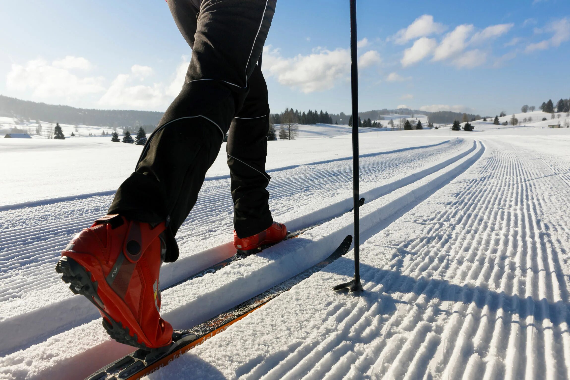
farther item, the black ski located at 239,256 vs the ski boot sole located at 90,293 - the black ski
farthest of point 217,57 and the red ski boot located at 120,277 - point 217,57
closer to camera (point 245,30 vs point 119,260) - point 119,260
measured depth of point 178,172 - 0.82 metres
